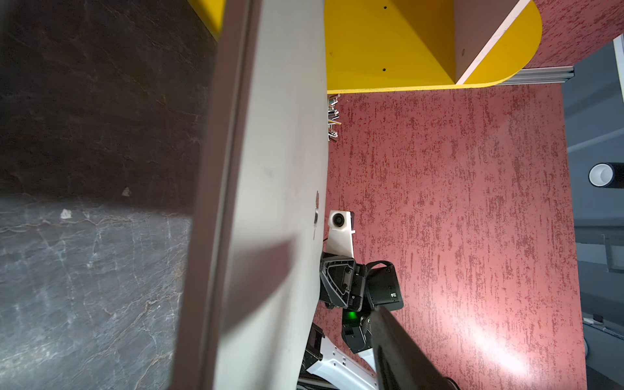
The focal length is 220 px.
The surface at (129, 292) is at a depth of 21.6 cm.
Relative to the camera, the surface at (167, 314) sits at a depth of 26.4 cm.
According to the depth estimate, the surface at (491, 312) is 71.6 cm from the camera.
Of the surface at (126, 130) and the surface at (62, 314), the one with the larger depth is the surface at (126, 130).
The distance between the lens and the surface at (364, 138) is 85.2 cm.
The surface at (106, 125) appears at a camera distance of 19.0 cm.
